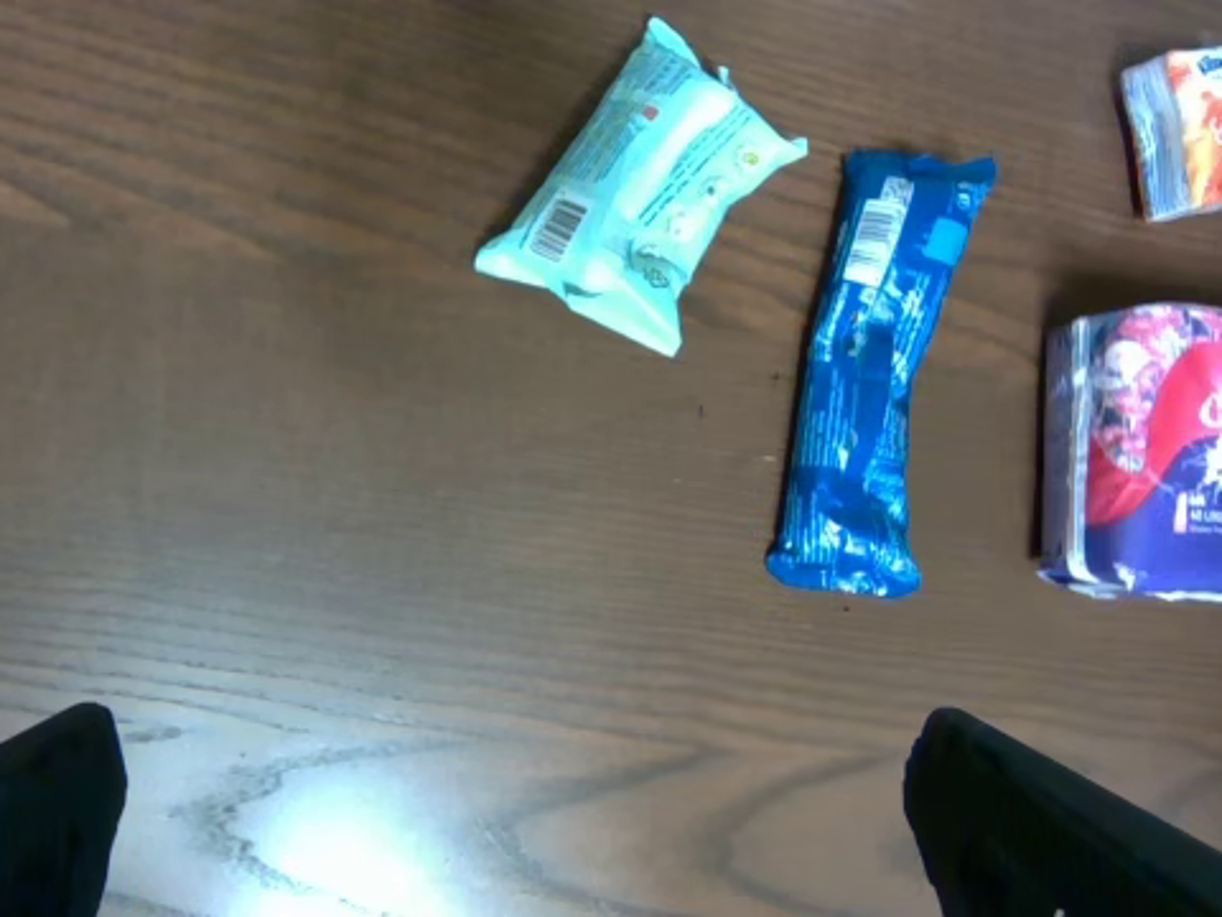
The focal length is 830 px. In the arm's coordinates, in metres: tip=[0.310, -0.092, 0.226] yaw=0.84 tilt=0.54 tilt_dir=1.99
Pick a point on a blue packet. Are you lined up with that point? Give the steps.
Blue packet: pixel (915, 194)
Going straight down, the gripper lands at: (367, 564)
Gap right in the picture ~ 0.221 m
Gap up in the picture ~ 0.152 m
Picture right, in the arm's axes = (cos(yaw), sin(yaw)) = (cos(0.84), sin(0.84)) = (0.667, 0.745)
Picture up, in the arm's axes = (-sin(yaw), cos(yaw)) = (-0.745, 0.667)
Move = gap right * picture right + gap up * picture up = 0.221 * (0.667, 0.745) + 0.152 * (-0.745, 0.667) = (0.034, 0.266) m
New position = tip + move = (0.310, -0.092) + (0.034, 0.266) = (0.344, 0.174) m
Length of the move = sqrt(0.034**2 + 0.266**2) = 0.268 m
Lined up (within 0.02 m)? 0.268 >= 0.02, so no
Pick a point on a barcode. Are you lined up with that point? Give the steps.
Barcode: pixel (558, 230)
Going straight down, the gripper lands at: (367, 564)
Gap right in the picture ~ 0.067 m
Gap up in the picture ~ 0.126 m
Picture right, in the arm's axes = (cos(yaw), sin(yaw)) = (cos(0.84), sin(0.84)) = (0.667, 0.745)
Picture up, in the arm's axes = (-sin(yaw), cos(yaw)) = (-0.745, 0.667)
Move = gap right * picture right + gap up * picture up = 0.067 * (0.667, 0.745) + 0.126 * (-0.745, 0.667) = (-0.049, 0.134) m
New position = tip + move = (0.310, -0.092) + (-0.049, 0.134) = (0.261, 0.042) m
Length of the move = sqrt((-0.049)**2 + 0.134**2) = 0.143 m
Lined up (within 0.02 m)? 0.143 >= 0.02, so no
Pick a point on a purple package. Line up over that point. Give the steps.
Purple package: pixel (1179, 380)
Going straight down, the gripper lands at: (367, 564)
Gap right in the picture ~ 0.327 m
Gap up in the picture ~ 0.076 m
Picture right, in the arm's axes = (cos(yaw), sin(yaw)) = (cos(0.84), sin(0.84)) = (0.667, 0.745)
Picture up, in the arm's axes = (-sin(yaw), cos(yaw)) = (-0.745, 0.667)
Move = gap right * picture right + gap up * picture up = 0.327 * (0.667, 0.745) + 0.076 * (-0.745, 0.667) = (0.161, 0.294) m
New position = tip + move = (0.310, -0.092) + (0.161, 0.294) = (0.471, 0.202) m
Length of the move = sqrt(0.161**2 + 0.294**2) = 0.335 m
Already lined up (within 0.02 m)? 0.335 >= 0.02, so no
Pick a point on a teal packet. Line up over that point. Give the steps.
Teal packet: pixel (675, 151)
Going straight down, the gripper lands at: (367, 564)
Gap right in the picture ~ 0.113 m
Gap up in the picture ~ 0.159 m
Picture right, in the arm's axes = (cos(yaw), sin(yaw)) = (cos(0.84), sin(0.84)) = (0.667, 0.745)
Picture up, in the arm's axes = (-sin(yaw), cos(yaw)) = (-0.745, 0.667)
Move = gap right * picture right + gap up * picture up = 0.113 * (0.667, 0.745) + 0.159 * (-0.745, 0.667) = (-0.043, 0.190) m
New position = tip + move = (0.310, -0.092) + (-0.043, 0.190) = (0.267, 0.098) m
Length of the move = sqrt((-0.043)**2 + 0.190**2) = 0.195 m
Already lined up (within 0.02 m)? 0.195 >= 0.02, so no
